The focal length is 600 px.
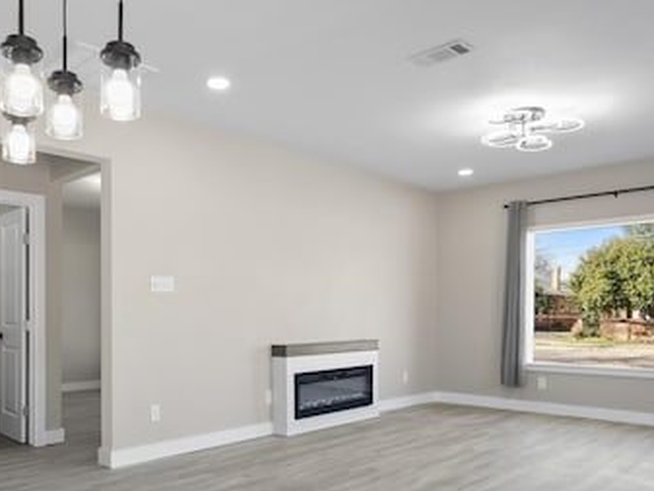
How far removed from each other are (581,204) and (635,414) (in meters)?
2.37

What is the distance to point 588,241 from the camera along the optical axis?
24.3 ft

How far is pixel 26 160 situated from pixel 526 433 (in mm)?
5291

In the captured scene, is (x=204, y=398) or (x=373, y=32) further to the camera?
(x=204, y=398)

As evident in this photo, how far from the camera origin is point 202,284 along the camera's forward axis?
5150 mm

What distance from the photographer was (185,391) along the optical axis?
490 cm

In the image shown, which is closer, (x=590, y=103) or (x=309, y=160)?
(x=590, y=103)

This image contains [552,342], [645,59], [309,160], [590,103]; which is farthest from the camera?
[552,342]

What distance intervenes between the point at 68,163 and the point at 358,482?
11.9 ft

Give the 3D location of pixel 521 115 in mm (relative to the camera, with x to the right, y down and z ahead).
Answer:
(1507, -1015, 5050)

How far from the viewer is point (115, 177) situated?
4540 mm

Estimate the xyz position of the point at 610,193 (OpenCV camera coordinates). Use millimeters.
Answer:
(3074, -551, 7072)

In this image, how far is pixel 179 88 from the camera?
4325 millimetres

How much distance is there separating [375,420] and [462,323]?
2.12 m

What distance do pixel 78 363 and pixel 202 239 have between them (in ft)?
16.9

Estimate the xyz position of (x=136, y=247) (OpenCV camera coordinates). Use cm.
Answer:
(-154, 2, 466)

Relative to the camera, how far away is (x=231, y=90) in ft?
14.5

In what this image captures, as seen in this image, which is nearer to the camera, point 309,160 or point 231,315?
point 231,315

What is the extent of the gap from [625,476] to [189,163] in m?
4.17

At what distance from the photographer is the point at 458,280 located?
814 cm

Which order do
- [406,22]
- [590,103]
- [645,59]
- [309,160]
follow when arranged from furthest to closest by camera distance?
[309,160] → [590,103] → [645,59] → [406,22]

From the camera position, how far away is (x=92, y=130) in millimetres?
4402

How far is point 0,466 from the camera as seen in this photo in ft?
13.9
